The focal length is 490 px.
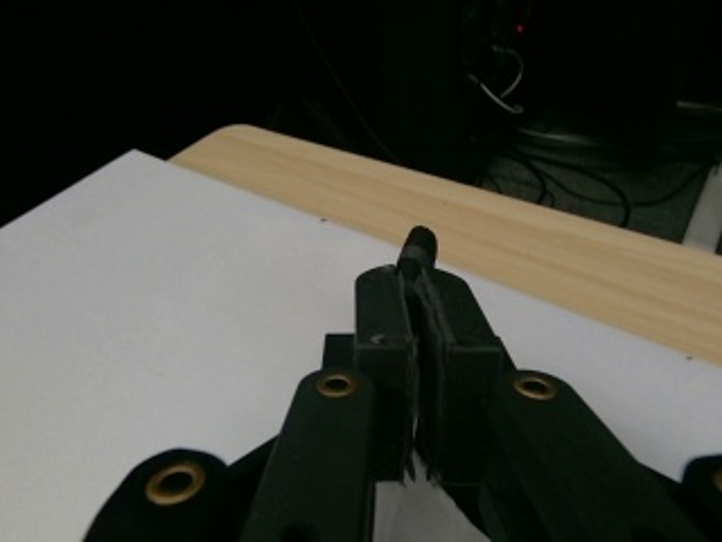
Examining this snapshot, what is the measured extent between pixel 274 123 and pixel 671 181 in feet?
3.545

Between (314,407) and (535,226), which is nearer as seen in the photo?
(314,407)

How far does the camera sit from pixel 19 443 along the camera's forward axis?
21.1 cm

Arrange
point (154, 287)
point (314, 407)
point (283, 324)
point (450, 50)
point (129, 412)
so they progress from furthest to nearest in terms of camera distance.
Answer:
point (450, 50) > point (154, 287) > point (283, 324) > point (129, 412) > point (314, 407)

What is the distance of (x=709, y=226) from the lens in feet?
3.865

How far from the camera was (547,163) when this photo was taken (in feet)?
4.815

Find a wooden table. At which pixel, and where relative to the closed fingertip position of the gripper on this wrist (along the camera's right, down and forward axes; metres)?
(580, 256), offset (0.119, -0.015, 0.172)

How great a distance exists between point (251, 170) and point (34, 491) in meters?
0.266

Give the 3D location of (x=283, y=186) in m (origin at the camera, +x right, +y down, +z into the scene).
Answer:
(-0.059, -0.064, 0.374)

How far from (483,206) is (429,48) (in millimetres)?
929

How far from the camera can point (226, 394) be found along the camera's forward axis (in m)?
0.218

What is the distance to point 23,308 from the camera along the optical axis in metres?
0.275

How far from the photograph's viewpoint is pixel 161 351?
0.240 m

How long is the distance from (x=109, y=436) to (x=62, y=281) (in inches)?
4.85

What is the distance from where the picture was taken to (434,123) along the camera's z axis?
4.062 feet

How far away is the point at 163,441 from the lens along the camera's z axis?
204 mm

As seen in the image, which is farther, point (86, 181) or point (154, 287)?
point (86, 181)

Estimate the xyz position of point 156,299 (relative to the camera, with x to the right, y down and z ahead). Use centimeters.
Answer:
(-11.2, 1.5, 26.7)
